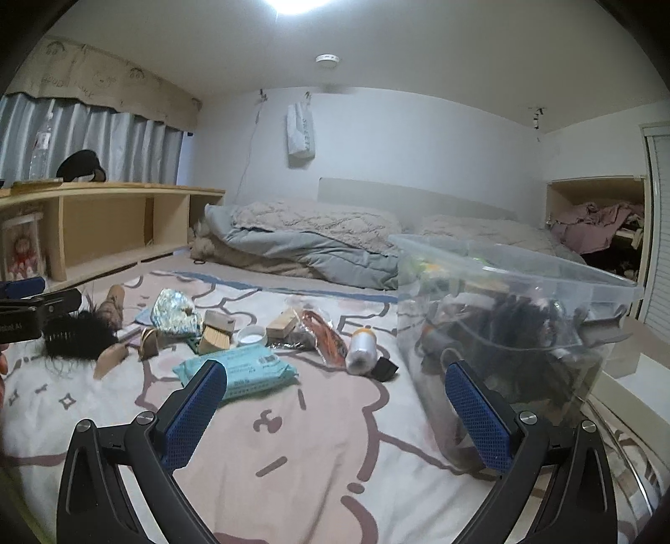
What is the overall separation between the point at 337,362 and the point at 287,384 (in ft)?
0.29

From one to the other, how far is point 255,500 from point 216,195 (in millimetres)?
1440

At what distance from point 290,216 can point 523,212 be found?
1332mm

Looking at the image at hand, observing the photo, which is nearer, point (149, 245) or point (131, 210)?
point (131, 210)

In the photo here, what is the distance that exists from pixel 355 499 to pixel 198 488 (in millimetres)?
126

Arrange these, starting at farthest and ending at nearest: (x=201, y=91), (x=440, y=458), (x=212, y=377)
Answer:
(x=201, y=91), (x=440, y=458), (x=212, y=377)

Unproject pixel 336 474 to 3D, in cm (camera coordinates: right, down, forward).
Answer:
(-0.1, 16.0, 17.9)

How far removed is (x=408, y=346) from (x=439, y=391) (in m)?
0.13

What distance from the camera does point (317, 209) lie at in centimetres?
101.5

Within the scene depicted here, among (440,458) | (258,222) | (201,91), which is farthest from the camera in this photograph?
(201,91)

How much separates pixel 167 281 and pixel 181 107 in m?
1.21

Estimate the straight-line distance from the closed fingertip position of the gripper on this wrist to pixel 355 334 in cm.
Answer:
28.1

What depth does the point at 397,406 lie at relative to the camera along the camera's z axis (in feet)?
0.93

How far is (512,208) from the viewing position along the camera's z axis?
1207 mm

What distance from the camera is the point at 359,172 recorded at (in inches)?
49.22

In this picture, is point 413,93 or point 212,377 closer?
point 212,377

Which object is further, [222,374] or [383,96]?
[383,96]

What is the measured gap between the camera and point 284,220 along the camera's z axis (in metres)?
0.94

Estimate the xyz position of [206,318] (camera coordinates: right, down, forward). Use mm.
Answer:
(-215, 51, 385)

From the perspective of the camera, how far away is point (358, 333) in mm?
406

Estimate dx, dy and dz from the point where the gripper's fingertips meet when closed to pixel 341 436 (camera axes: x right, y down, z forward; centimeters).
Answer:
(0.3, 11.3, 9.9)

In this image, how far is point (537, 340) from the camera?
0.485ft

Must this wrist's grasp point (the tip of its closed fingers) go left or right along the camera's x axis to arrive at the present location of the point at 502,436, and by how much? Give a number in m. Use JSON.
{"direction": "right", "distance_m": 0.050}

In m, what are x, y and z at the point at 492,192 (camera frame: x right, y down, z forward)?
(0.882, -0.541, 1.199)

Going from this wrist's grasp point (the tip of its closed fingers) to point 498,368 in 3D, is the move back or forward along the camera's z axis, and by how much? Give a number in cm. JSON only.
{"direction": "forward", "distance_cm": 3.7}

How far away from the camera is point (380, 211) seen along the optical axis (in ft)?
3.40

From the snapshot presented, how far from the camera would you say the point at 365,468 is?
187 millimetres
